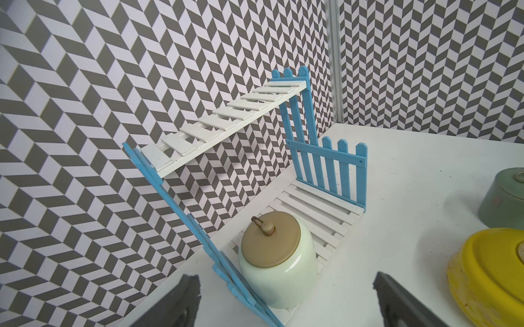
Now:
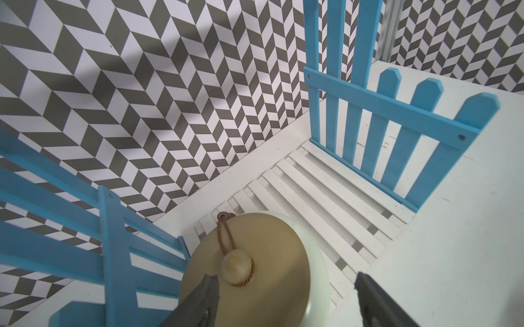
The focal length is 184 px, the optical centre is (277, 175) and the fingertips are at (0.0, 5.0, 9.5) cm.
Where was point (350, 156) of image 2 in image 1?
[322, 183]
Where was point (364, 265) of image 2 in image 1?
[337, 241]
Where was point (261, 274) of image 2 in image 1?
[276, 231]
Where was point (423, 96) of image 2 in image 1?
[341, 146]
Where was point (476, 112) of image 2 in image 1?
[361, 150]
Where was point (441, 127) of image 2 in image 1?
[352, 158]
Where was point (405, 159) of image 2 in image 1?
[348, 178]
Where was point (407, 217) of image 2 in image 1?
[359, 211]
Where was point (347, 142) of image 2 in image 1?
[318, 176]
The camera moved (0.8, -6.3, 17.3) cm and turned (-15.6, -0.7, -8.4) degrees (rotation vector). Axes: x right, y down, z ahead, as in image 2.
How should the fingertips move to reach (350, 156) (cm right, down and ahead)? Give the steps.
In image 1: (322, 183)
Lens distortion: small
Corrected for the turn = (322, 183) rotated by (15.6, 0.7, 8.4) degrees = (327, 139)
Parallax in x = 327 - 350 = -23 px
Pixels from centre = 327 - 277 = 50 px
Depth = (focal length * move right - pixels from centre * move ahead) / parallax = (184 * 0.8 - 50 * 17.3) / (-23) = (147.2 - 865) / (-23) = -717.8 / (-23) = 31.2 cm
Right of the camera = (x - centre x) * depth / focal length = (350 - 277) * 31.2 / 184 = 12.4 cm
Down from the camera = (y - centre y) * depth / focal length = (156 - 175) * 31.2 / 184 = -3.2 cm
Offset = (right, down, depth) - fingertips = (12.4, -3.2, 31.2) - (0.0, 5.0, 9.5) = (12.4, -8.2, 21.7) cm
Between the fingers? no
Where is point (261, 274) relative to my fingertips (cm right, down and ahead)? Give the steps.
In image 1: (276, 231)
Lens distortion: small
Corrected for the turn = (276, 231) rotated by (15.6, 0.7, 8.4) degrees = (274, 179)
Parallax in y = 179 - 274 = -95 px
Pixels from centre = 179 - 175 = 4 px
Depth = (focal length * move down - pixels from centre * move ahead) / parallax = (184 * (-6.3) - 4 * 17.3) / (-95) = (-1159.2 - 69.2) / (-95) = -1228.4 / (-95) = 12.9 cm
Right of the camera ≈ -1.2 cm
Down from the camera ≈ 6.6 cm
Offset = (right, down, depth) - fingertips = (-1.2, 6.6, 12.9) - (0.0, 5.0, 9.5) = (-1.2, 1.6, 3.4) cm
Between the fingers? no
